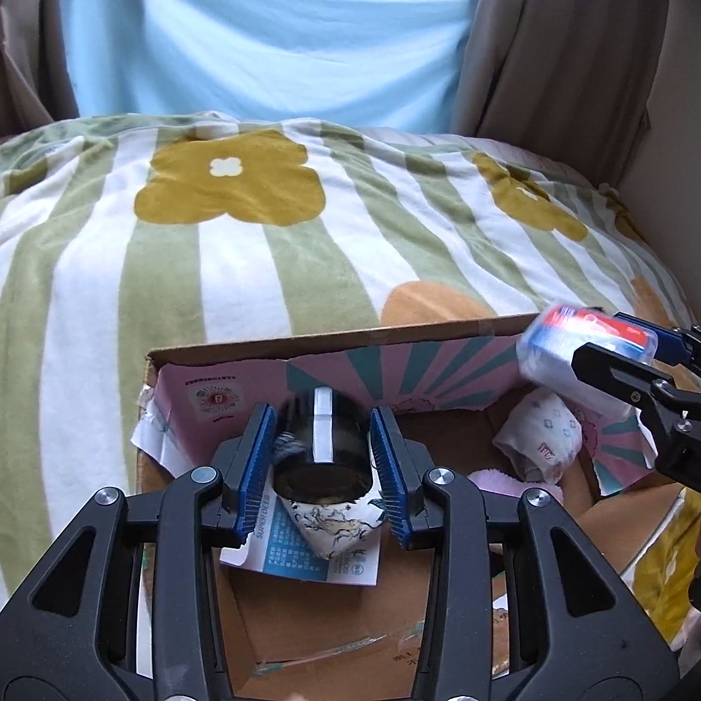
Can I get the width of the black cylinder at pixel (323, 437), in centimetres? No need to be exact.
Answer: 3 cm.
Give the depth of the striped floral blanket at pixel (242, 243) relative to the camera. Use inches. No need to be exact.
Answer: 12 in.
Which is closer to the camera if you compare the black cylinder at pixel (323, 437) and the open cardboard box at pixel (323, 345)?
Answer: The black cylinder.
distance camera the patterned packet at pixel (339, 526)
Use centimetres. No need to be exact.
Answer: 14 cm.
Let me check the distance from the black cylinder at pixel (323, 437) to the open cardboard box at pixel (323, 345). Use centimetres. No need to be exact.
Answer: 6 cm.
